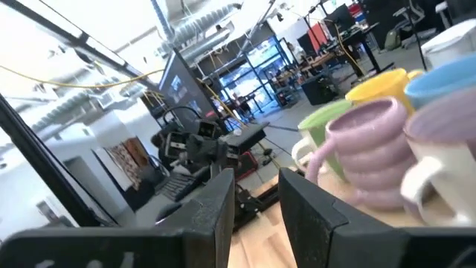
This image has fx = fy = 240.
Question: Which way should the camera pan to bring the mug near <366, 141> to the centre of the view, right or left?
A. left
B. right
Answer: B

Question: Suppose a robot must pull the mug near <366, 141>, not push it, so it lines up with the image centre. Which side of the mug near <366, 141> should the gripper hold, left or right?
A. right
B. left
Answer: B

